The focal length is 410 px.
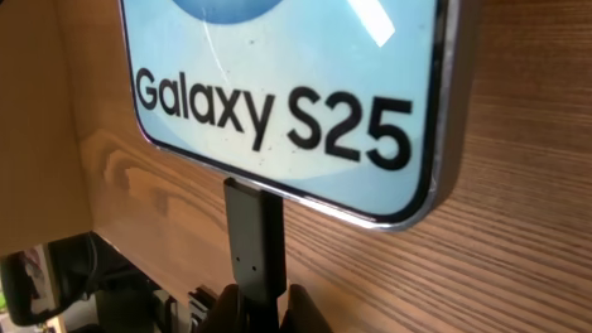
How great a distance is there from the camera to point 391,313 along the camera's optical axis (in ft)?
1.099

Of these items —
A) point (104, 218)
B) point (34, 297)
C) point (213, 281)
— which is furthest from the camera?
point (34, 297)

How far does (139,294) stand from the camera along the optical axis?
7.999ft

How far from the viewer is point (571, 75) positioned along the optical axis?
0.215 metres

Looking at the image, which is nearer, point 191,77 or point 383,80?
point 383,80

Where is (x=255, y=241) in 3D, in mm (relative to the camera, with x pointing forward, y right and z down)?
(74, -7, 14)

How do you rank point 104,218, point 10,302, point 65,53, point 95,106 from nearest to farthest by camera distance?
point 95,106
point 65,53
point 104,218
point 10,302

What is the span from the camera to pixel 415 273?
31.0 cm

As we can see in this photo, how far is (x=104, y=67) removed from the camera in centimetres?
59.7

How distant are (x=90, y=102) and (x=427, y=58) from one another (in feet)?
2.406

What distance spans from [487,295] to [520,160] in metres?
0.094

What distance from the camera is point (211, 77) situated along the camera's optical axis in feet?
0.215

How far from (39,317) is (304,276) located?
167.9cm

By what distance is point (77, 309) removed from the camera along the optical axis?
2263 millimetres

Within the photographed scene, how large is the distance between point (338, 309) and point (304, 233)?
0.242ft

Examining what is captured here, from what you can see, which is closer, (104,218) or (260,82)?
(260,82)

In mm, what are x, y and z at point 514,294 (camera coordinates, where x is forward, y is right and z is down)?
(265, 135, 79)

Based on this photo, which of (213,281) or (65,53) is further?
(65,53)

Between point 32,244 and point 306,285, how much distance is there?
62.1cm

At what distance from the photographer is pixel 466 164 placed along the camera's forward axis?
264mm

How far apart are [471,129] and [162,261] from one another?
0.512 metres

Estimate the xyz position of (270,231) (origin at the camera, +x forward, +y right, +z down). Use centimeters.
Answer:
(7.3, -0.5, 1.1)

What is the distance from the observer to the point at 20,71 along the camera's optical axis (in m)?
0.671
